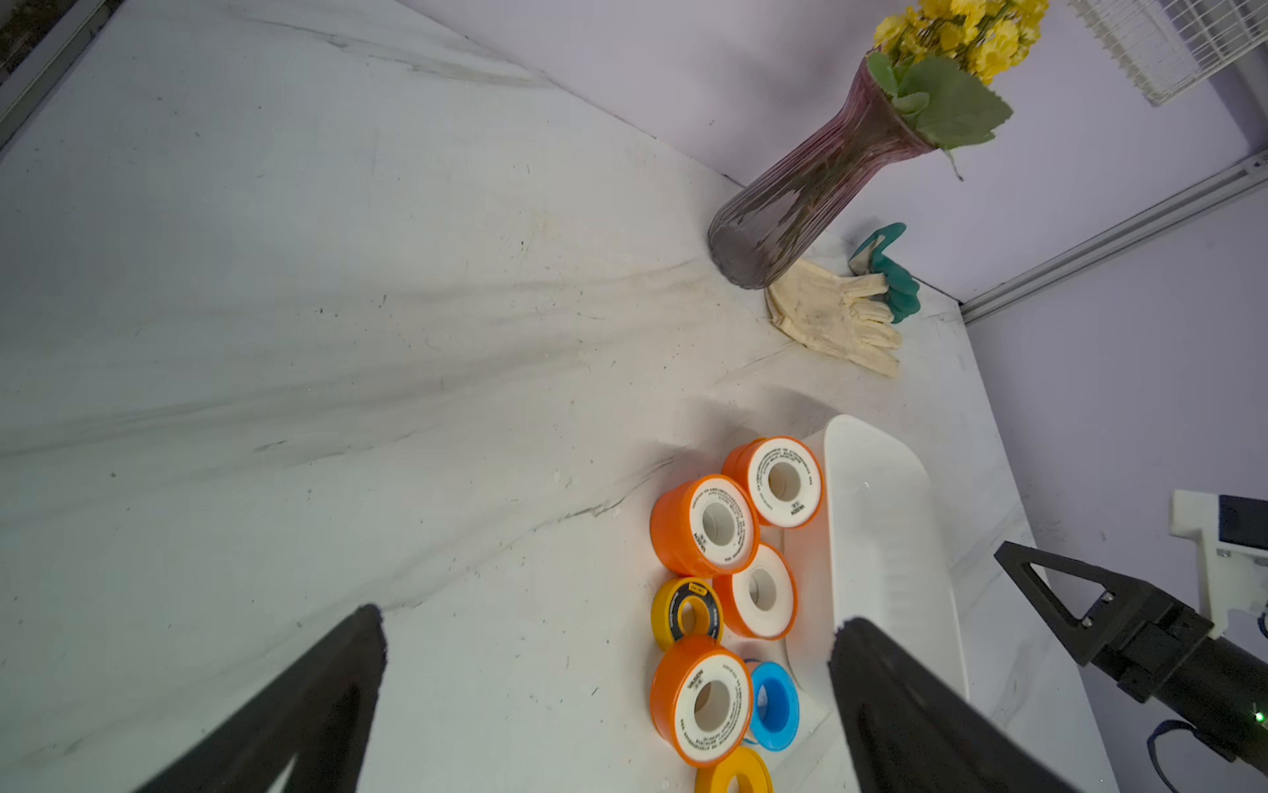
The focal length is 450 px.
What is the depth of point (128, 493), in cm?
23.1
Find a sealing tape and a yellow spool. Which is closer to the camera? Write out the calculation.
Sealing tape: at (702, 686), depth ≈ 30.3 cm
Yellow spool: at (684, 606), depth ≈ 34.2 cm
Compare the depths: 30.3 < 34.2
Answer: sealing tape
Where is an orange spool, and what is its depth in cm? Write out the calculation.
Position in the image: (702, 549)
Edges: (651, 540), (754, 515)
Apparent span = √((754 - 651)² + (540 - 515)²) = 106 px
Actual span ≈ 8.5 cm
Depth = focal length · actual span / apparent span = 450 · 8.5 / 106 = 36.1 cm
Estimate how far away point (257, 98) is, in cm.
33.7
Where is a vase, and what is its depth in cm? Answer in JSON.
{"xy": [768, 224], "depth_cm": 46.5}
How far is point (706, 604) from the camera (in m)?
0.35
